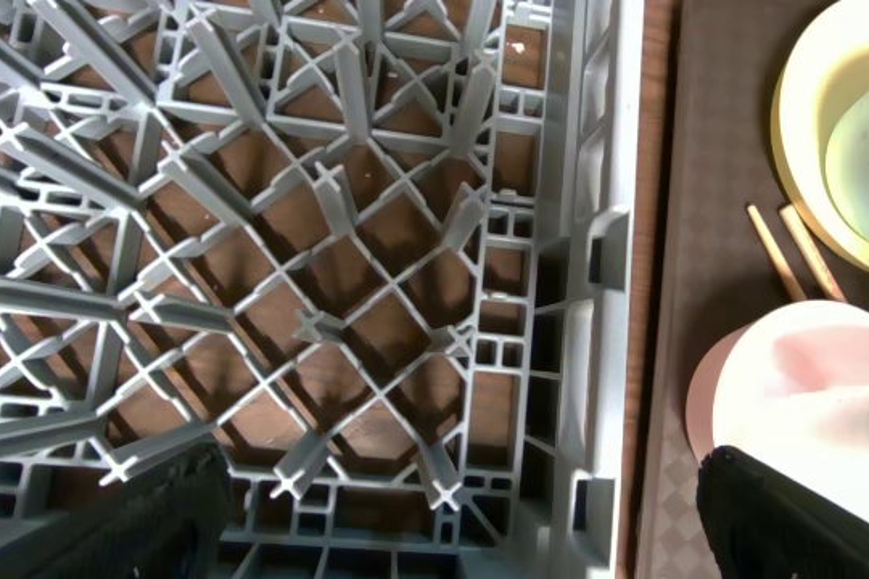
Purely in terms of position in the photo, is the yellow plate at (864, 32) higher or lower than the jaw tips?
Higher
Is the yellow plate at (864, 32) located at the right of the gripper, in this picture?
Yes
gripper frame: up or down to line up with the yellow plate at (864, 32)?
Up
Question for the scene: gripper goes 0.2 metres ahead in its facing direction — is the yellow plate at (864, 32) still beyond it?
Yes
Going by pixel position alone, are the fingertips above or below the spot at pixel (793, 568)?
Above
